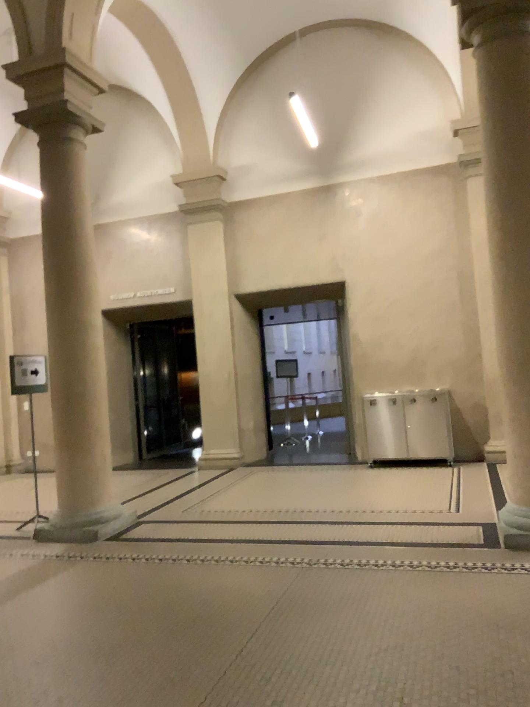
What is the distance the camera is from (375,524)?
16.4 ft

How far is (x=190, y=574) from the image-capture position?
433 centimetres

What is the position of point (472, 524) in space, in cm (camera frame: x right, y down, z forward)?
(169, 145, 479)

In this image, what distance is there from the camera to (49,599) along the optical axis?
4039mm

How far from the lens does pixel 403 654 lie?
2.92 metres

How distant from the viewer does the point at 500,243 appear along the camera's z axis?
4.67 metres

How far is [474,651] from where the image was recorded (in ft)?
9.57

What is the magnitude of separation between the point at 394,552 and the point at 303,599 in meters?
1.05

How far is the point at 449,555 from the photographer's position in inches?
169

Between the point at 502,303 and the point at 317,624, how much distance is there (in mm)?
2883

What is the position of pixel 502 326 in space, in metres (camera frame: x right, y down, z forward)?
(1.94, -0.16, 4.81)

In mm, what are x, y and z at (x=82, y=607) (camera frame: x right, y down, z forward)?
(-1181, 1707, 3854)

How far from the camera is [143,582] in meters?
4.23

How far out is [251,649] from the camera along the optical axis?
10.2 feet

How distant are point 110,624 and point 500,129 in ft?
14.7
